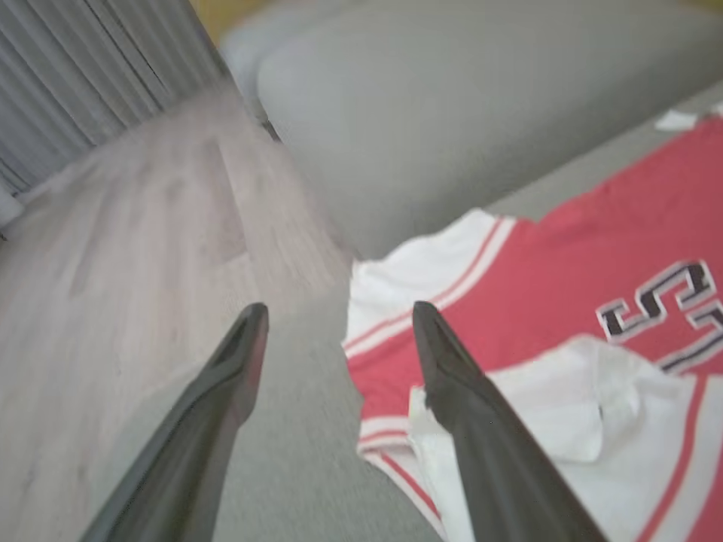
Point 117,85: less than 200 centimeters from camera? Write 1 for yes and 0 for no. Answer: 0
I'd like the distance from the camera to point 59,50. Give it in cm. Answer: Roughly 254.3 centimeters.
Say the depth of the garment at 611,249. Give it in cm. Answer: Roughly 24.1 centimeters.
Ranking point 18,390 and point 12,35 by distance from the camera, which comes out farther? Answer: Point 12,35.
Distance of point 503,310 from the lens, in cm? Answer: Roughly 23.5 centimeters.
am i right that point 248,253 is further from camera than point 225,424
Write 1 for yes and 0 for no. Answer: 1
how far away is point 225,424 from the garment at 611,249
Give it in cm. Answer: Roughly 25.6 centimeters.
